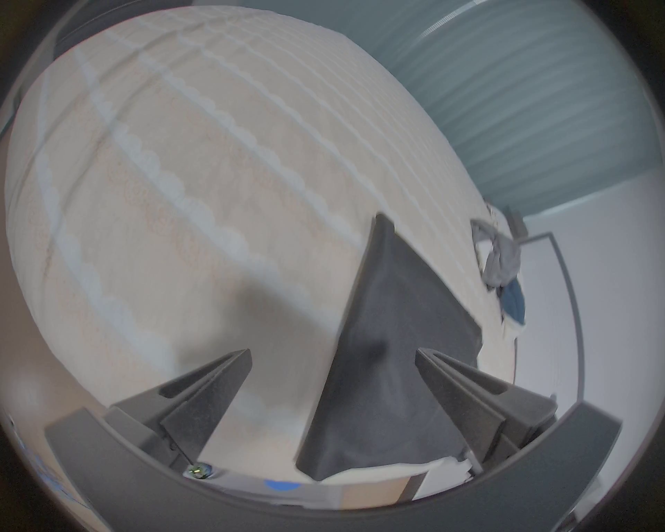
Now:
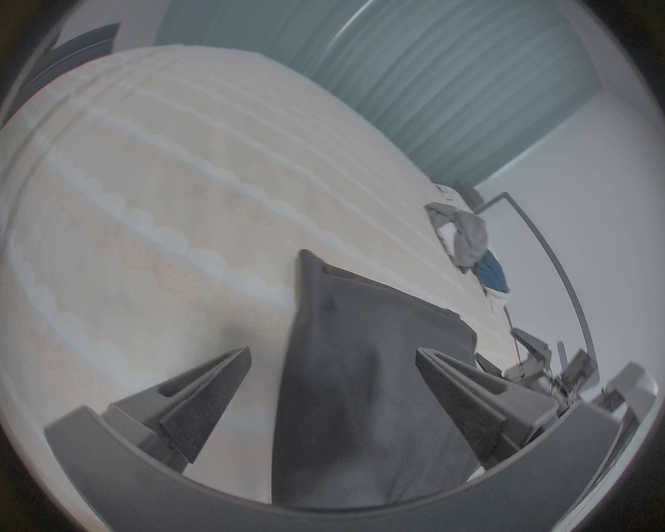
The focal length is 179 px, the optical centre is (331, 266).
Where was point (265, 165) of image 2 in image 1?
[356, 146]
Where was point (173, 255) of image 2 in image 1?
[293, 188]
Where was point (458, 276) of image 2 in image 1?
[482, 291]
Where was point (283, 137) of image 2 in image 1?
[369, 125]
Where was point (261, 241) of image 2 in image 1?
[350, 201]
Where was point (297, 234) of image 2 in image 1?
[374, 204]
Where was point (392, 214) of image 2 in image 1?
[441, 215]
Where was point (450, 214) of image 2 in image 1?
[491, 234]
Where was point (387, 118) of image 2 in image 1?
[455, 126]
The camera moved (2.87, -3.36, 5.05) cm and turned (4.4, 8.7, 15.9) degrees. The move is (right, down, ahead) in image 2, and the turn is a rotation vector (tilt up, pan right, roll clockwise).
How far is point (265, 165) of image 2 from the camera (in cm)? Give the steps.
Same point in image 1: (356, 146)
Lens distortion: too large to triangulate
Depth ≈ 16.9 cm
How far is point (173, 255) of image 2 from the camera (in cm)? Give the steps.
Same point in image 1: (293, 188)
Lens distortion: too large to triangulate
Depth ≈ 8.7 cm
